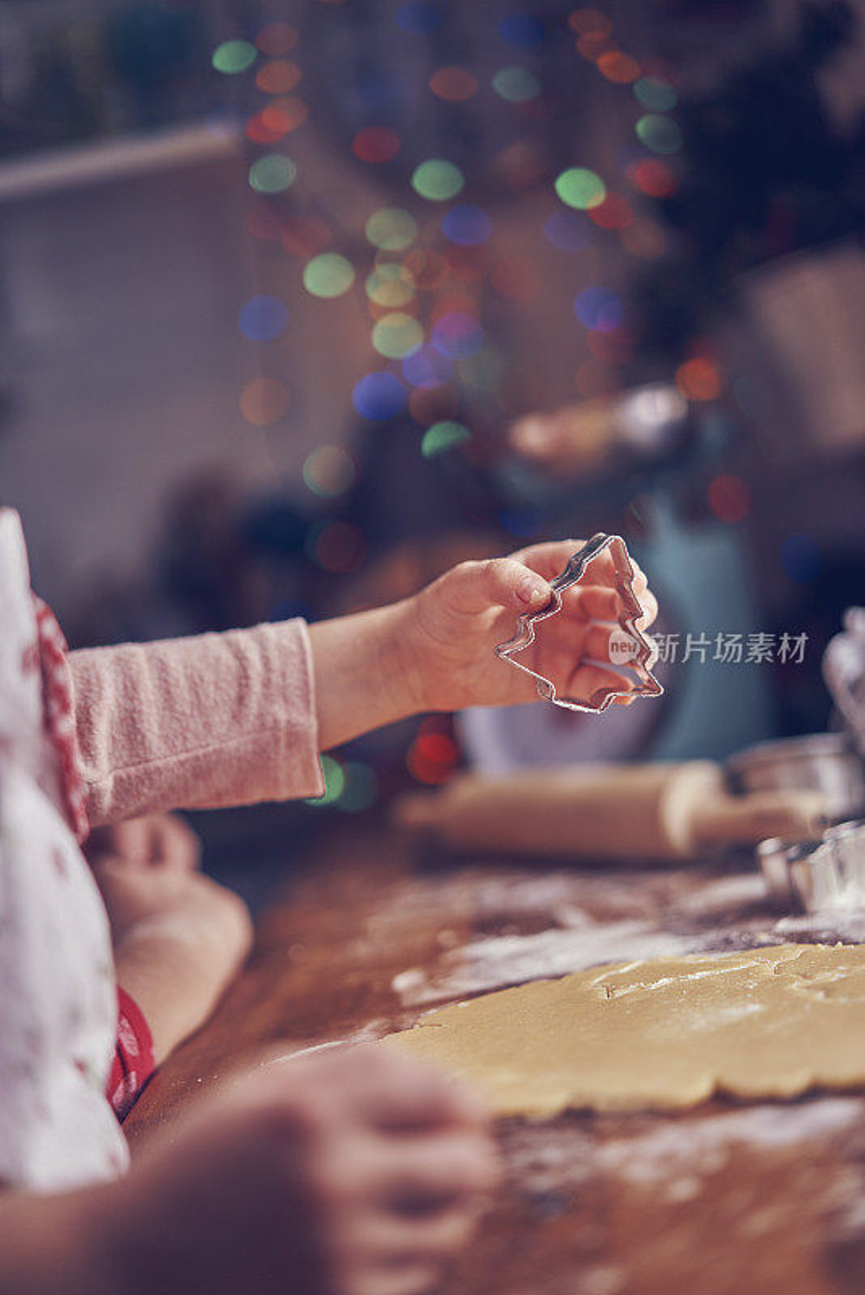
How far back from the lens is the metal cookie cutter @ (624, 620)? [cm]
95.4

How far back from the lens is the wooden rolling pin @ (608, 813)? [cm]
124.8

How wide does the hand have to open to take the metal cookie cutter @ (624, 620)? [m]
0.073

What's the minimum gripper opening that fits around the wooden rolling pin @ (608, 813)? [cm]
6.2

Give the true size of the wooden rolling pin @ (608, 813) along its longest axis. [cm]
30.3

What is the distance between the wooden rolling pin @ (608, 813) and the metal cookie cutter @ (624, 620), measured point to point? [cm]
32.3

